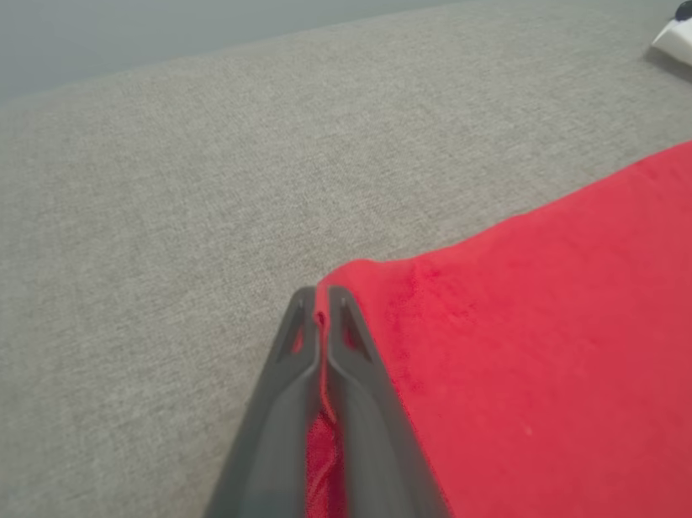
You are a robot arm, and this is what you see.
Prompt: How far away does the point at (604, 104) sit from the point where this was shot in centimeters?
Response: Roughly 19.1 cm from the viewpoint.

Prompt: camera to the point at (116, 454) distance pls
Give it in centimeters.
Response: The point at (116, 454) sits about 9.5 cm away.

Prompt: For this image, is the camera closer to the point at (666, 213) or not, when compared with the point at (521, 6)? True or false?
Response: true

Prompt: What distance separates the point at (194, 308) from the camera in centimeters?
Response: Roughly 11.9 cm from the viewpoint.

Prompt: Which one is deeper in the image, the point at (322, 88) or the point at (299, 270)?
Response: The point at (322, 88).

